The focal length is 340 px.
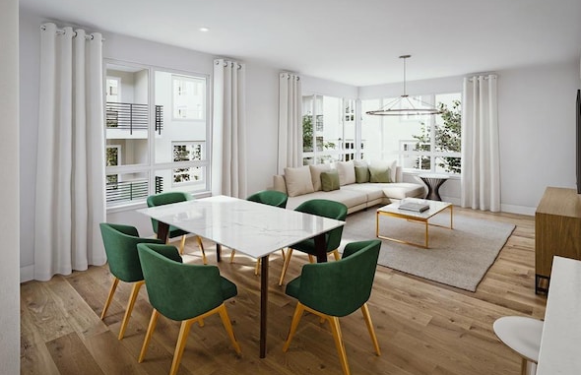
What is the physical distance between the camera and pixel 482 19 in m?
3.51

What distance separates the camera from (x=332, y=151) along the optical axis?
7.68 m

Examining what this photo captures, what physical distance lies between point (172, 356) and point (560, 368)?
206 centimetres

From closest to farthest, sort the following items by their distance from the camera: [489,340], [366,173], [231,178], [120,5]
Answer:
[489,340], [120,5], [231,178], [366,173]

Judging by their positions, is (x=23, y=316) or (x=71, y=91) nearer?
(x=23, y=316)

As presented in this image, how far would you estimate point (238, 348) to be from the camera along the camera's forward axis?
87.7 inches

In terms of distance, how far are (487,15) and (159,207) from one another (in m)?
3.72

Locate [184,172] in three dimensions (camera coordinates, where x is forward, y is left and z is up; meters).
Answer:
(5.07, 1.58, 0.22)

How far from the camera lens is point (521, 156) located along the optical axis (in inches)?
247

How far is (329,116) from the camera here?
7.65 meters

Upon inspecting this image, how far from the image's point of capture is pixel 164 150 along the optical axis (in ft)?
15.5

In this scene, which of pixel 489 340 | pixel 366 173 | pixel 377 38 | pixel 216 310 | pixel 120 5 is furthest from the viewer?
pixel 366 173

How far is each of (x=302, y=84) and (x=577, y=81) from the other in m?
4.51

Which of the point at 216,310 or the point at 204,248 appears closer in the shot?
the point at 216,310

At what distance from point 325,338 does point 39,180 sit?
3.11 meters

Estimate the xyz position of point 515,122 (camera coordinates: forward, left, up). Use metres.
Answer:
(6.28, -4.05, 1.17)

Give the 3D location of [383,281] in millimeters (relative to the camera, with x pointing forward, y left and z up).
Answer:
(3432, -923, -931)

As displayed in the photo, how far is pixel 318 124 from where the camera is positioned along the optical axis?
23.9 feet

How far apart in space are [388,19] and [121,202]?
3769 mm

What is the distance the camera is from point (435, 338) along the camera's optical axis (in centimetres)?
246

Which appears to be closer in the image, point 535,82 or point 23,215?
point 23,215

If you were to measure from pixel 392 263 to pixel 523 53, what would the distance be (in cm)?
369

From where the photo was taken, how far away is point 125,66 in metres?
4.19
